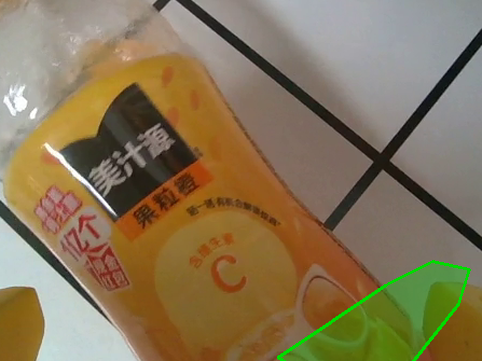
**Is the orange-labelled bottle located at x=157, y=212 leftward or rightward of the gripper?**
For the orange-labelled bottle located at x=157, y=212, it's left.

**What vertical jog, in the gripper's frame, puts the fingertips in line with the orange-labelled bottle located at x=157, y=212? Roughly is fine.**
Go 2 centimeters up.

